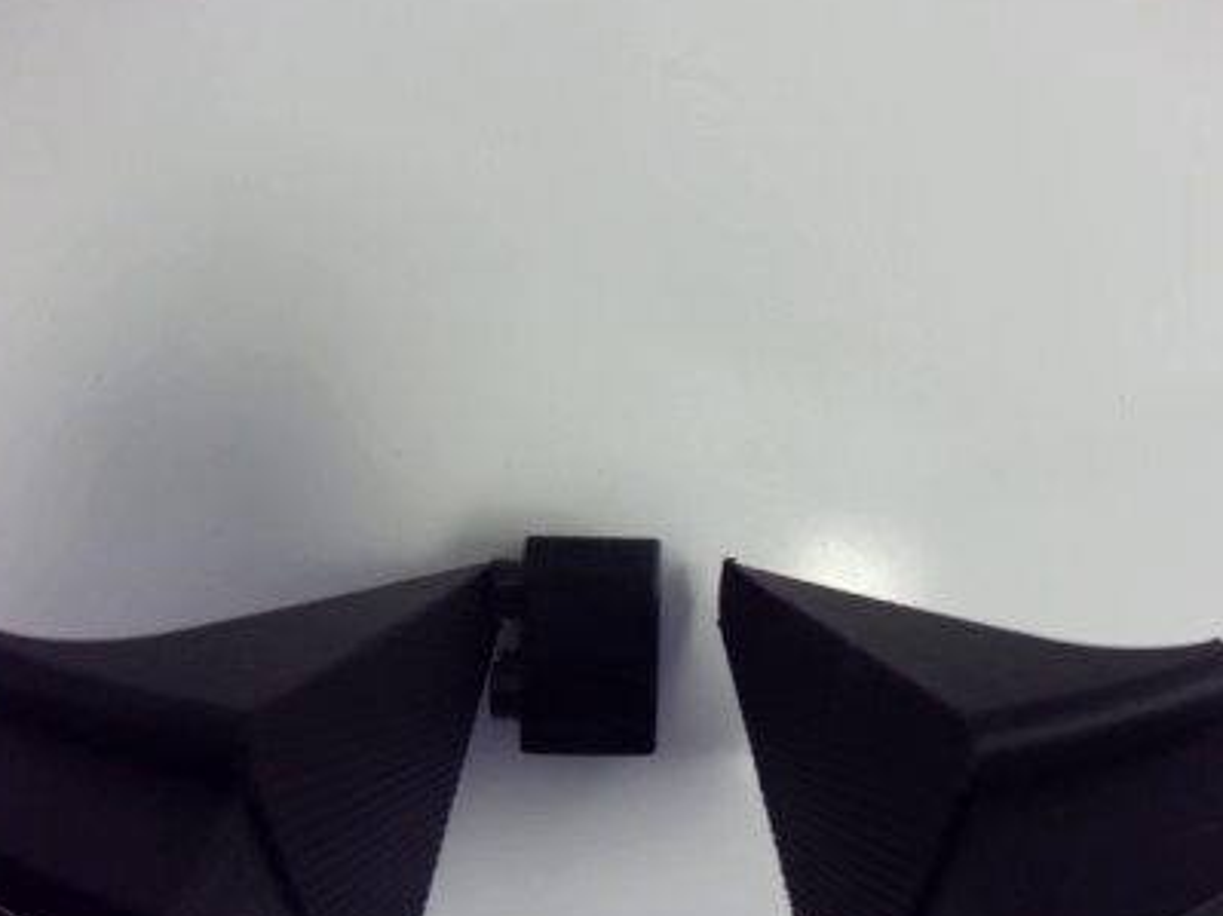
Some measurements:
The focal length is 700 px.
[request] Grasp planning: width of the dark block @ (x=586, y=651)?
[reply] 2.2 cm
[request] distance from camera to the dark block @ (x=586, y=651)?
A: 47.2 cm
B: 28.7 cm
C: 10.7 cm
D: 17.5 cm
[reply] C
